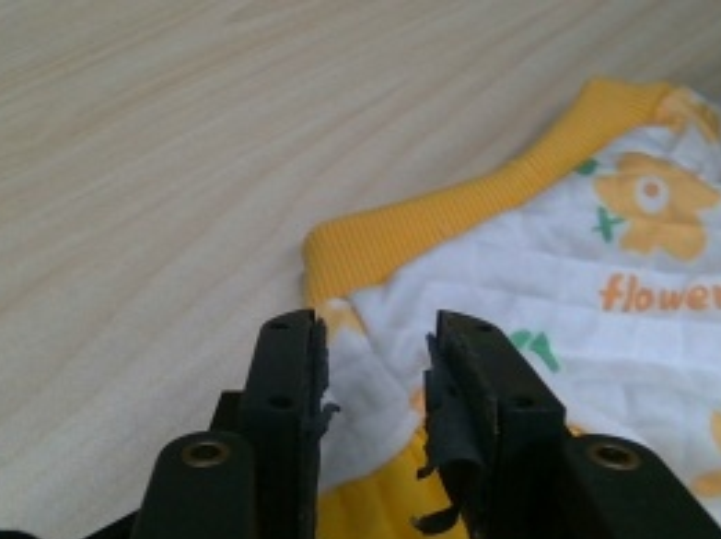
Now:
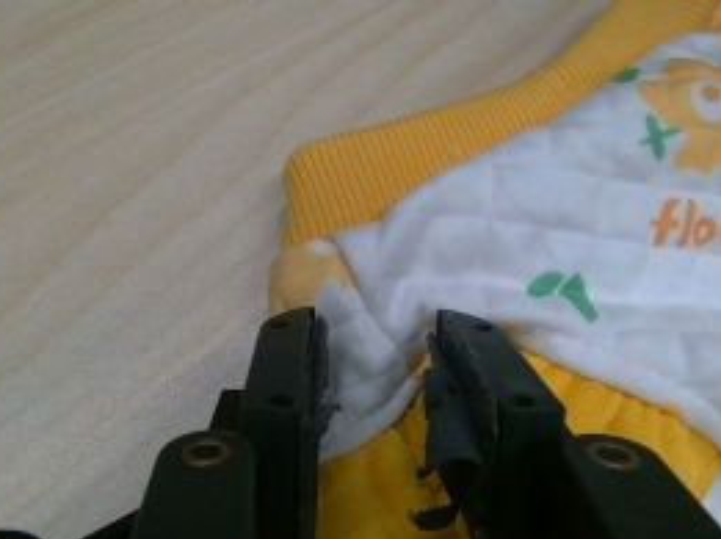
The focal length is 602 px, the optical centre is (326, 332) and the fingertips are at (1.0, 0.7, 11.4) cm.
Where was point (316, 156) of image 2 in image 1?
[332, 231]
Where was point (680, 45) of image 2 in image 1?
[633, 137]
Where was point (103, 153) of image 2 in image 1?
[145, 226]
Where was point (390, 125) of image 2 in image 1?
[393, 206]
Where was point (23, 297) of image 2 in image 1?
[81, 349]
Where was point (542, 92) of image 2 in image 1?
[517, 179]
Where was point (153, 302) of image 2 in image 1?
[189, 353]
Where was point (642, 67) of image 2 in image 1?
[599, 160]
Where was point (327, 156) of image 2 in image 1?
[341, 231]
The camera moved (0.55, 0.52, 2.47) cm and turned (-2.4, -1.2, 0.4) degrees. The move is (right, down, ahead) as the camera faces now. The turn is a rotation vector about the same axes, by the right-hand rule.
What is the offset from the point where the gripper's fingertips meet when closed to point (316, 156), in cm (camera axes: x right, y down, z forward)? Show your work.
Same point in image 1: (332, 231)
Lens distortion: small
Corrected for the turn = (332, 231) rotated by (2.4, 1.2, -0.4) degrees = (344, 205)
Shift in y = 205 - 156 = 49 px
Pixels from centre = 205 - 332 = -127 px
Depth = (focal length · move down - pixels from centre · move ahead) / shift = (602 · 0.52 - (-127) · 2.47) / 49 = (313.04 - (-313.69)) / 49 = 626.73 / 49 = 12.8 cm
Right of the camera = (x - centre x) · depth / focal length = (316 - 326) · 12.8 / 602 = -0.2 cm
Down from the camera = (y - centre y) · depth / focal length = (156 - 332) · 12.8 / 602 = -3.7 cm
From the fingertips = (right, down, depth) - fingertips = (-0.2, -3.7, 12.8) - (1.0, 0.7, 11.4) = (-1.2, -4.4, 1.4) cm
Between the fingers? no
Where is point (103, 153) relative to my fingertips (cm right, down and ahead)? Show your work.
Same point in image 1: (145, 226)
Lens distortion: small
Corrected for the turn = (145, 226) rotated by (2.4, 1.2, -0.4) degrees = (156, 202)
Shift in x = 156 - 103 = 53 px
Pixels from centre = 156 - 326 = -170 px
Depth = (focal length · move right - pixels from centre · move ahead) / shift = (602 · 0.55 - (-170) · 2.47) / 53 = (331.1 - (-419.9)) / 53 = 751 / 53 = 14.2 cm
Right of the camera = (x - centre x) · depth / focal length = (103 - 326) · 14.2 / 602 = -5.3 cm
Down from the camera = (y - centre y) · depth / focal length = (153 - 332) · 14.2 / 602 = -4.2 cm
From the fingertips = (right, down, depth) - fingertips = (-5.3, -4.2, 14.2) - (1.0, 0.7, 11.4) = (-6.3, -4.9, 2.8) cm
Between the fingers? no
